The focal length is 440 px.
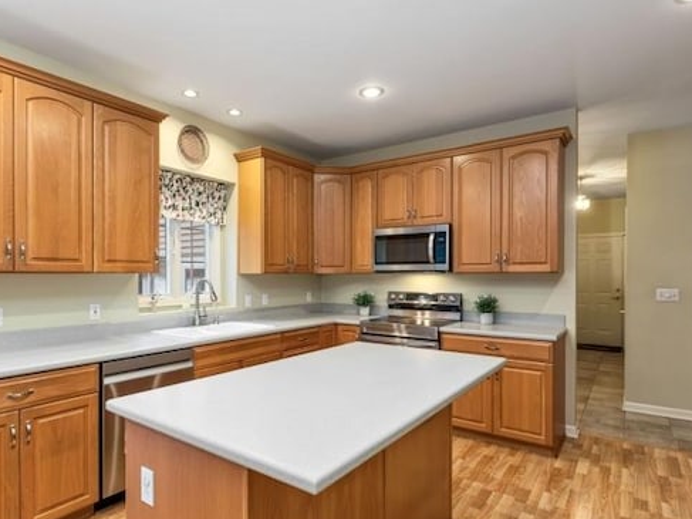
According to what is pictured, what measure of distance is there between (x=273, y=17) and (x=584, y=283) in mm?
7163

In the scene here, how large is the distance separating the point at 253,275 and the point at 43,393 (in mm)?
2226

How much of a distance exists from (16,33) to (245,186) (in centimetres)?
198

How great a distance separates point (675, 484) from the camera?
2.89m

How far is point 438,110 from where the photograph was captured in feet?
11.9

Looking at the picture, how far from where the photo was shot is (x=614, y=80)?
10.3 ft

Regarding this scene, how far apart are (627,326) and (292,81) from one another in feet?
12.5

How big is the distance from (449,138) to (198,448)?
3.75m

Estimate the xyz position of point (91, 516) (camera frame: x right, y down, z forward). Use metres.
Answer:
(-1.36, 1.38, 2.21)

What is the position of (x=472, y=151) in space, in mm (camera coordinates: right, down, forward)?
(1049, -904, 3797)

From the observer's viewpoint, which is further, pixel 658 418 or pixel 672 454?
pixel 658 418

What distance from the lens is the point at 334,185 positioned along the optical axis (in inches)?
177

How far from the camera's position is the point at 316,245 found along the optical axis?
4511mm

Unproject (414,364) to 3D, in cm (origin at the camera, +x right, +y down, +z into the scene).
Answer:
(32, 50, 209)

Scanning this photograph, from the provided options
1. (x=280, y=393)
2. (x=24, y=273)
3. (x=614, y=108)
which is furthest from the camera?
(x=614, y=108)

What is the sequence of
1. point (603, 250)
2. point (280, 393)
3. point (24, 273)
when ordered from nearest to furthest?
1. point (280, 393)
2. point (24, 273)
3. point (603, 250)

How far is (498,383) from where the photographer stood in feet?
11.1

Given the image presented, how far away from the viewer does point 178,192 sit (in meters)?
3.47

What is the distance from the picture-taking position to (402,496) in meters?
1.87

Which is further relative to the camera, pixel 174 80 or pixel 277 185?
pixel 277 185

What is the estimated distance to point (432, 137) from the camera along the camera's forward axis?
14.2 feet

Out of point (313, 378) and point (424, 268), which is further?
point (424, 268)

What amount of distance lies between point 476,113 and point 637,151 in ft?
5.94
